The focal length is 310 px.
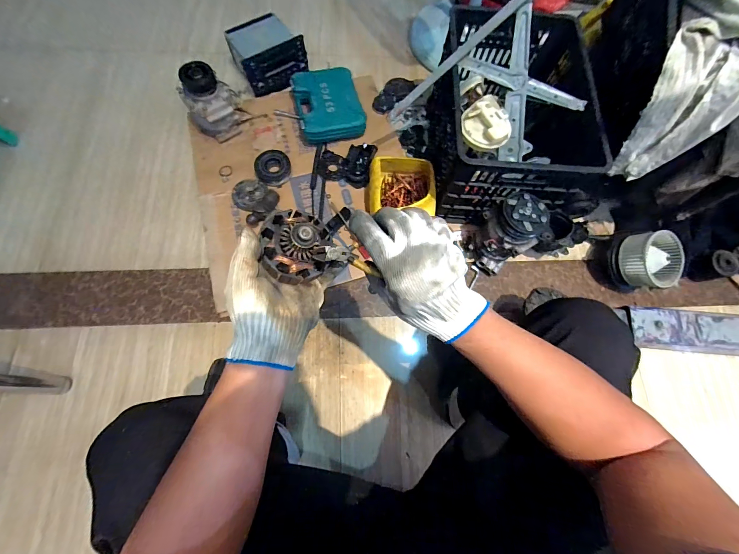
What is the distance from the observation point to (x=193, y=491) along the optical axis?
10.03 inches

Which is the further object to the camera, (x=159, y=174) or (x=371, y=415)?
(x=159, y=174)

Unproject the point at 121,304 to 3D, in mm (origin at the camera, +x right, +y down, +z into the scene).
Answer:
(-668, 75, 835)

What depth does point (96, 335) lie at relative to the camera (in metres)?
0.79

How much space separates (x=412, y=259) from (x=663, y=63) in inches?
28.25

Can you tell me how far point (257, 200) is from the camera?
910 millimetres

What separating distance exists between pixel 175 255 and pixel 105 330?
0.25 m

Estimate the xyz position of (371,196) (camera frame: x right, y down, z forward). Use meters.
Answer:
(0.006, -0.222, 0.853)

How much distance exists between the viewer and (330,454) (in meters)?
0.73

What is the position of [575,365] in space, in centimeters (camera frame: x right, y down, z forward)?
(21.6, 9.3, 32.6)

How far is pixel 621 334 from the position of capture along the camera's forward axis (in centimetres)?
38.4

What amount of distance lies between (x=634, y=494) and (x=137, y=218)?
1165mm

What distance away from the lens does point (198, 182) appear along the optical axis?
0.94m

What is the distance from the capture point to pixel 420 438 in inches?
29.87

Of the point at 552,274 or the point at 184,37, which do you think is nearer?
the point at 552,274

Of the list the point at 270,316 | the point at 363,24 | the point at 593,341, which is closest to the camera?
the point at 270,316

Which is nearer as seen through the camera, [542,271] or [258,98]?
[542,271]

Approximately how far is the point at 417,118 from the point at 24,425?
4.381 ft

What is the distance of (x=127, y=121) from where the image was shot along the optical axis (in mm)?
1040

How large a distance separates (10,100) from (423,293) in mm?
1718

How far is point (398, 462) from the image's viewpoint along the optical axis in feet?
2.42

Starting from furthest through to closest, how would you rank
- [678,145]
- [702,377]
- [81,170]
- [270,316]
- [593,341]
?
[81,170] → [702,377] → [678,145] → [593,341] → [270,316]

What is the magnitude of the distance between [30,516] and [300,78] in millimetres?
1285
